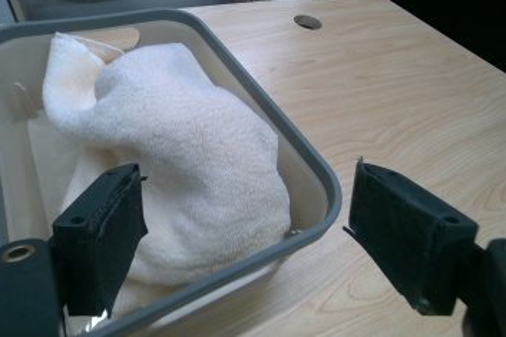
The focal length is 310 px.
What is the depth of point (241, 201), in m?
0.174
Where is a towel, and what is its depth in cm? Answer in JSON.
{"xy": [139, 105], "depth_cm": 17.7}
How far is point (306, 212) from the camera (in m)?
0.222
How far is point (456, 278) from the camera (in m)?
0.068
